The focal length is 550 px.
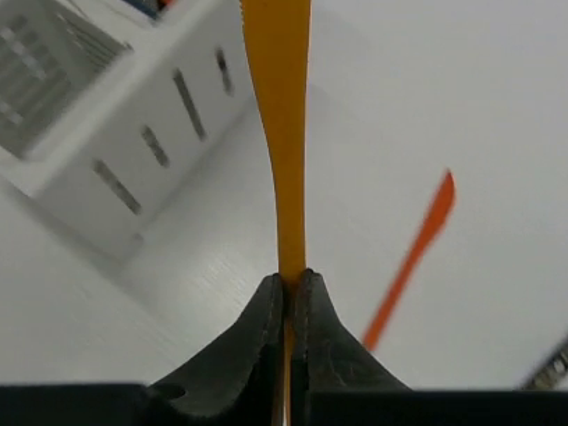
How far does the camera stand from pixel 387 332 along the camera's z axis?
14.01 inches

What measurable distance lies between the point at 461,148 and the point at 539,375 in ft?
0.539

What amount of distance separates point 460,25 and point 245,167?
0.206 metres

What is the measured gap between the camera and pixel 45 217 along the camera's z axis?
0.389m

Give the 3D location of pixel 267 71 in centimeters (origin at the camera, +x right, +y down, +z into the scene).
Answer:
(-0.3, -2.9, 11.5)

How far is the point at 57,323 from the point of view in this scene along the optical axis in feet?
1.199

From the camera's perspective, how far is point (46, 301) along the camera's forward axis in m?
0.370

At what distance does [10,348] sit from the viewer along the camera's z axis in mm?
361

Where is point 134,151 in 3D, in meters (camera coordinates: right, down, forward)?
(-0.081, -0.034, 0.304)

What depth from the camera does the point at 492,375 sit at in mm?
344

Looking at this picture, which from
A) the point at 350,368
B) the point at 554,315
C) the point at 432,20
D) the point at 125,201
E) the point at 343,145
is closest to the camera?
the point at 350,368

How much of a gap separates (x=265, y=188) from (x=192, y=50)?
12.3cm

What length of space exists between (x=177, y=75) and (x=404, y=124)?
180 mm

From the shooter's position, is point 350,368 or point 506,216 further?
point 506,216

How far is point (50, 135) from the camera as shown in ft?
0.861

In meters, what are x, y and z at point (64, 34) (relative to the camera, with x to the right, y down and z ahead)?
(-0.121, -0.099, 0.311)

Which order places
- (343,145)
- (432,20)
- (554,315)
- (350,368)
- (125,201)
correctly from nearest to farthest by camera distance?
(350,368)
(125,201)
(554,315)
(343,145)
(432,20)

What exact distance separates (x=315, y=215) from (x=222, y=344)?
28.9cm

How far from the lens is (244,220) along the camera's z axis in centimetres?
38.4

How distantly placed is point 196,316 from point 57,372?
0.093 m

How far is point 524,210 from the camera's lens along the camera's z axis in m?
0.379

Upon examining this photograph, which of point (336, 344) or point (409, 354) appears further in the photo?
point (409, 354)

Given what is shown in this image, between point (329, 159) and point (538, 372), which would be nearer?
point (538, 372)
